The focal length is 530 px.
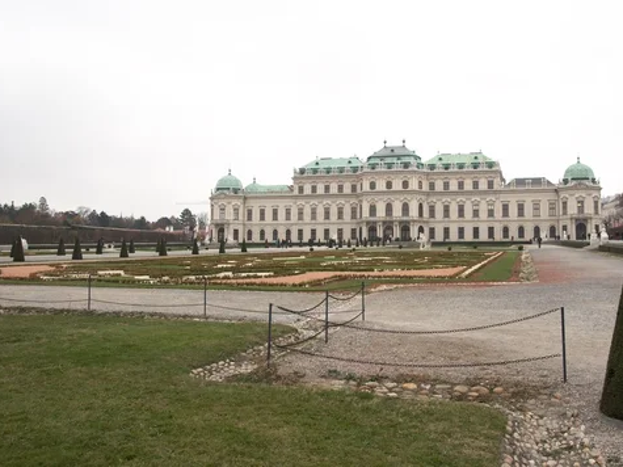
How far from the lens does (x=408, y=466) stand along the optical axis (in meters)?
4.10

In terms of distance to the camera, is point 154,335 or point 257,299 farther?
point 257,299

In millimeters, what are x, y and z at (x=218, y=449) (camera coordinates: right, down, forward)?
(-781, 1818, 4468)

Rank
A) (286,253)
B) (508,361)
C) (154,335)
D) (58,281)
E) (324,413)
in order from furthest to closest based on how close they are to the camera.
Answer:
(286,253), (58,281), (154,335), (508,361), (324,413)

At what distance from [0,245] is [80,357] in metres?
51.9

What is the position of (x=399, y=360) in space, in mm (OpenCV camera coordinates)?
(1313, 1888, 7789)

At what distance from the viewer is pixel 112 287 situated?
17507mm

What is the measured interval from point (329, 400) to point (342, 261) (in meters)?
25.5

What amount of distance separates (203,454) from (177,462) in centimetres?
23

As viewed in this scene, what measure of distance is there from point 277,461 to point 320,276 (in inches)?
665

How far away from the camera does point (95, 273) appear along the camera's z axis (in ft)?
74.4

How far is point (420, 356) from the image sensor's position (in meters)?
7.95

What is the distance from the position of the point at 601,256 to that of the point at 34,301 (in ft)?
108

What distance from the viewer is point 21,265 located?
27731mm

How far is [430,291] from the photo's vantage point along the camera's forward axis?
52.8 feet

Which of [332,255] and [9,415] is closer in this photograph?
[9,415]

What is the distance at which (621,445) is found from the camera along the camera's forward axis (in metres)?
4.56

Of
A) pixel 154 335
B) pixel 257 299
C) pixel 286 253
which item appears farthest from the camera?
pixel 286 253

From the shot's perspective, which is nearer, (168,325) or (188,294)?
(168,325)

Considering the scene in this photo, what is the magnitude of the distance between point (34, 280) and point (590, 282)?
1950 cm

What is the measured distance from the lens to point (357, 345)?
8.90 meters

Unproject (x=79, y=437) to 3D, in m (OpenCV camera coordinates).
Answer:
(-2.05, 1.81, 4.76)

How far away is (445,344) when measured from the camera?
343 inches
